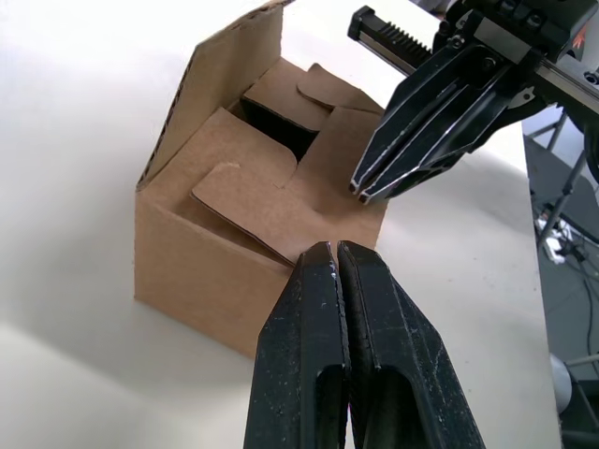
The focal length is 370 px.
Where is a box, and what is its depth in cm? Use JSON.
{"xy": [241, 186], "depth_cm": 10.4}
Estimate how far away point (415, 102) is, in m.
0.114
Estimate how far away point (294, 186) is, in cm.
11.2
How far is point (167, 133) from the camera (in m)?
0.093
